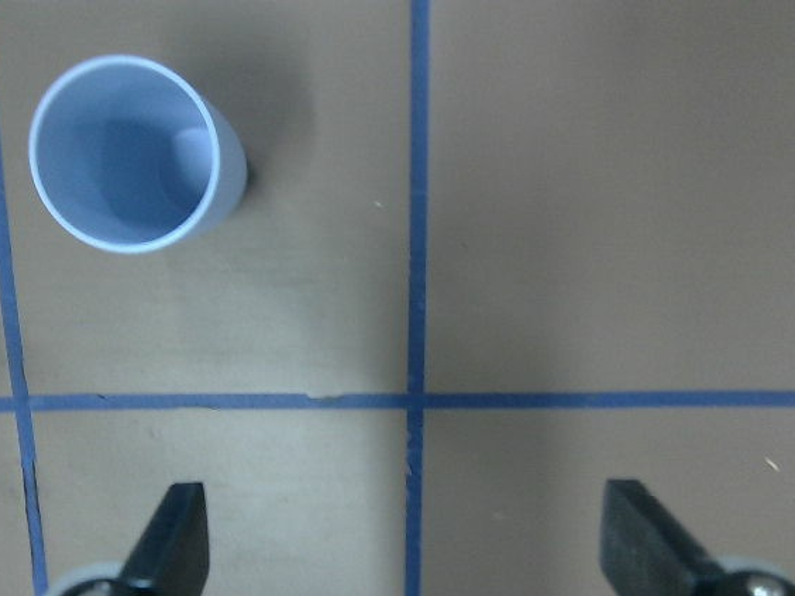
0.16 m forward along the gripper axis — would that still leave it short of the pale blue-white cup? True or false?
=> true
Left of the end effector or right of it, where's the pale blue-white cup?
=> left
how far is the pale blue-white cup off the gripper line vertically in the hand cam
=> up by 0.087 m
